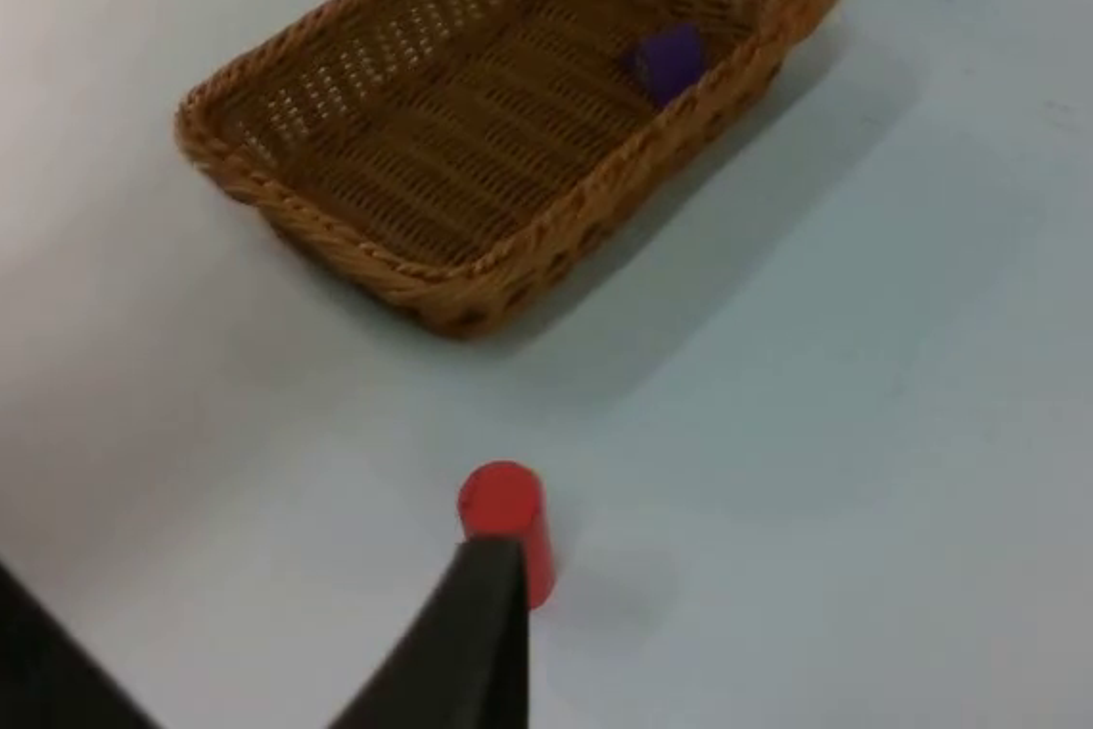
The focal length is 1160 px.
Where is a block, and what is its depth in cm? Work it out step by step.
Location: (668, 60)
Edge pixels: (640, 83), (700, 38)
Size in pixels = sqrt((700 - 640)^2 + (83 - 38)^2) = 75 px
True size ≈ 3.7 cm
Depth = focal length * true size / size in pixels = 1160 * 3.7 / 75 = 57.2 cm
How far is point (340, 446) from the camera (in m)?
0.48
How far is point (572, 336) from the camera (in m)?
0.51
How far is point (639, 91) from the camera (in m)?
0.61
